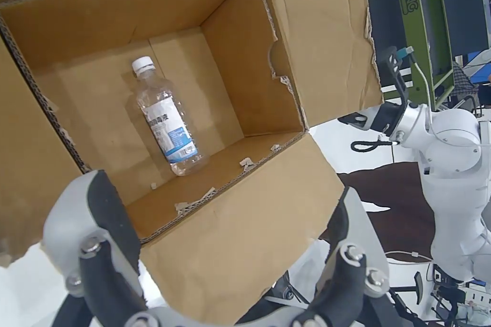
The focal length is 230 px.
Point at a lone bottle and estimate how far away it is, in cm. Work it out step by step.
Position in the image: (165, 129)
Edges: (137, 58), (190, 171)
Size in the image = sqrt((190 - 137)^2 + (171 - 58)^2) = 125 px
True size ≈ 18.4 cm
Distance from the camera = focal length * true size / size in the image = 230 * 18.4 / 125 = 33.9 cm
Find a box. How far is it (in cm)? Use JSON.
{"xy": [227, 43], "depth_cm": 38.3}
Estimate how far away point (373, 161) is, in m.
2.085
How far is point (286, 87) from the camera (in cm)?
33.2
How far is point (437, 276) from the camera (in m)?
3.687
